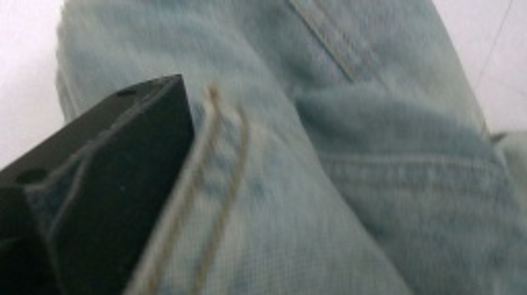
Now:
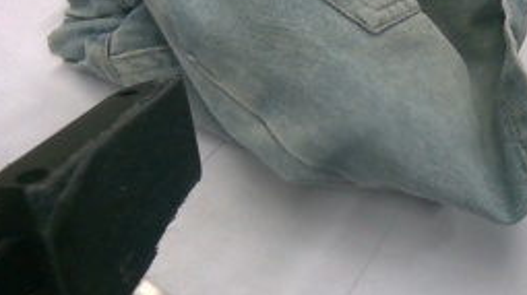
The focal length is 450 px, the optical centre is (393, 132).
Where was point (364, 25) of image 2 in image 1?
out of view
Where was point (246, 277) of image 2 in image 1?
out of view
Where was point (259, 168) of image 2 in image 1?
out of view
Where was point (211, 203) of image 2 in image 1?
out of view
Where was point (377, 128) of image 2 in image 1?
out of view
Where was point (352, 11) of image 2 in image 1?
out of view
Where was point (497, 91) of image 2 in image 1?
out of view
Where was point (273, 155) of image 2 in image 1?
out of view
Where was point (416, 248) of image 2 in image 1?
out of view
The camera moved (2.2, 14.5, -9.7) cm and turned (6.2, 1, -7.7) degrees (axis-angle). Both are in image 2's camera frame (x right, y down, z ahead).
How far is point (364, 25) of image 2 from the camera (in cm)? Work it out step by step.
Match in image 1: out of view, so can't triangulate
Depth ~ 17.2 cm
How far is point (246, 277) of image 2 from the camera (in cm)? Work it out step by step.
Match in image 1: out of view, so can't triangulate
Depth ~ 19.1 cm
